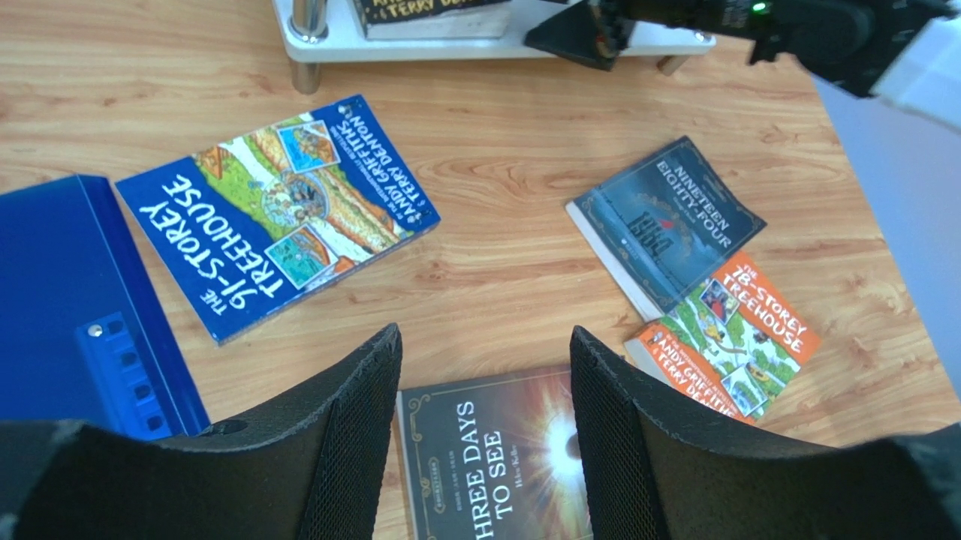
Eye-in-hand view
### Would a small rightward step of the gripper, as seen by the wrist camera, shrink its side-to-side gap to the orange book located at column 727, row 337?
a) no
b) yes
b

### Which direction, right or left as seen by the camera, moves the blue book located at column 276, row 214 horizontally farther from the dark blue-grey book located at column 665, row 220?
a) left
b) right
a

### Seen by the camera, which item is not farther right, the blue book located at column 276, row 214 or the dark blue-grey book located at column 665, row 220?
a) the blue book
b) the dark blue-grey book
a

